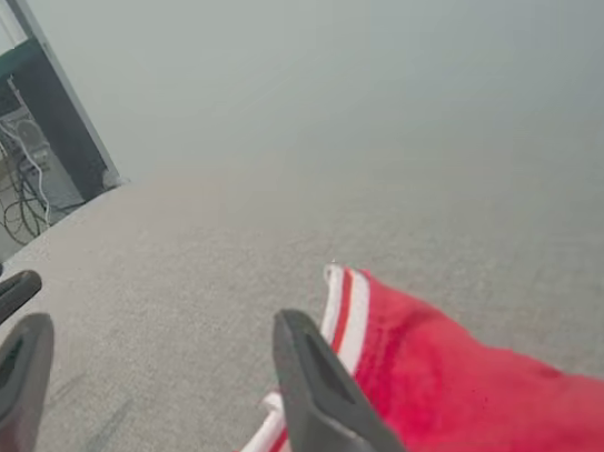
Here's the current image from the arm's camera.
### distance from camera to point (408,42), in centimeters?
Around 63.8 cm.

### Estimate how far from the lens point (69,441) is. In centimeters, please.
Around 26.0 cm.

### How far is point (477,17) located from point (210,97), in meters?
Around 0.352 m.

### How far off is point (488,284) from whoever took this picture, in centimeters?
Around 25.7 cm.

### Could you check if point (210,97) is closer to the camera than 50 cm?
No.

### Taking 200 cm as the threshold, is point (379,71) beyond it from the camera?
No.

